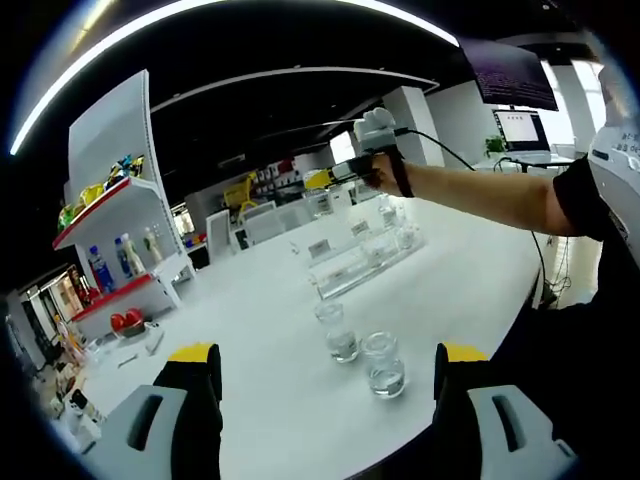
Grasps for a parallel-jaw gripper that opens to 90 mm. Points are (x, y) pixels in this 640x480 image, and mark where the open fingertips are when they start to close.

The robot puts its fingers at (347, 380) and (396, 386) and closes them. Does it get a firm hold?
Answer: No

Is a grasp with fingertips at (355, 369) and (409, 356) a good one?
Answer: Yes

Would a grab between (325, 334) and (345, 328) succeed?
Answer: No

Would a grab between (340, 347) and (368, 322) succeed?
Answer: No

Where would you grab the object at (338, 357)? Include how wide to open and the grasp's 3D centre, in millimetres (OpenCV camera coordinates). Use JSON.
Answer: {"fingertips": [[315, 333], [354, 319]], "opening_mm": 58, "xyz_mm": [12, 113, 276]}

